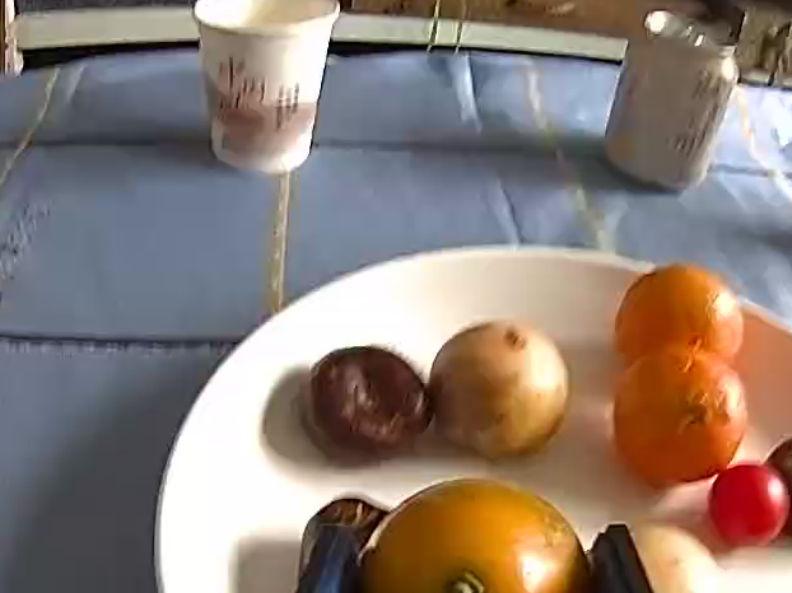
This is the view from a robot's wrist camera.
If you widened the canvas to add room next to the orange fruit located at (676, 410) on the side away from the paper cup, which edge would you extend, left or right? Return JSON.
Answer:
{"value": "right"}
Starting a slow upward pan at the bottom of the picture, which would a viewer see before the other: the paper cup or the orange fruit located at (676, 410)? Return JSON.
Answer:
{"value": "the orange fruit"}
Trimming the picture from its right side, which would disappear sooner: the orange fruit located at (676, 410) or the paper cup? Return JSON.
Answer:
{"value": "the orange fruit"}
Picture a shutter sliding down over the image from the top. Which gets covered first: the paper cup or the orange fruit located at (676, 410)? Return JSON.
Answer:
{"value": "the paper cup"}
